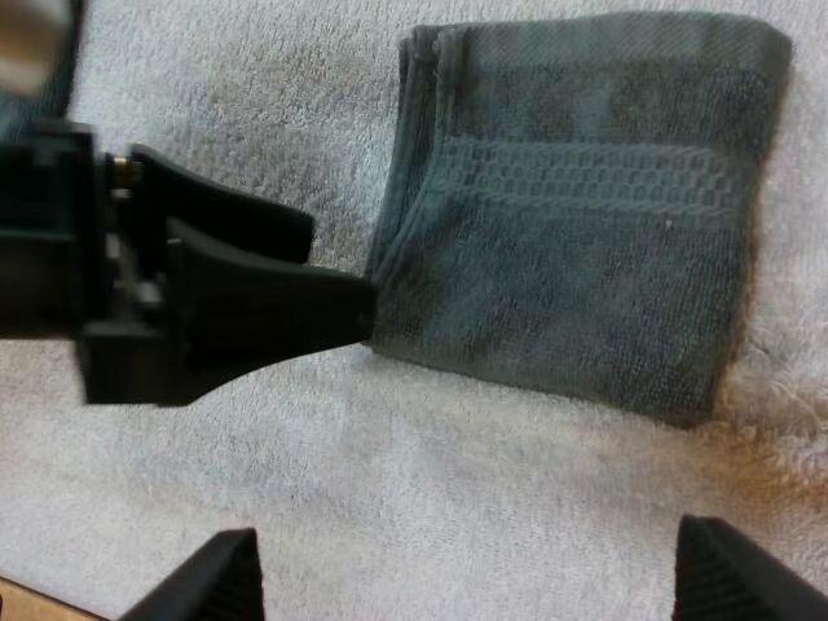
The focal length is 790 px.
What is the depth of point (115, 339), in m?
0.218
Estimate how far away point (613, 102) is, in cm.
31.5
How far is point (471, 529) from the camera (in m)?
0.342
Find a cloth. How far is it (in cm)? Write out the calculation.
Position in the image: (562, 252)
Edge pixels: (393, 160), (748, 228)
Apparent span = √((748 - 393)² + (228 - 160)²) = 361 px
Actual span ≈ 15.1 cm
Distance from the camera = focal length × actual span / apparent span = 790 × 15.1 / 361 = 33.0 cm
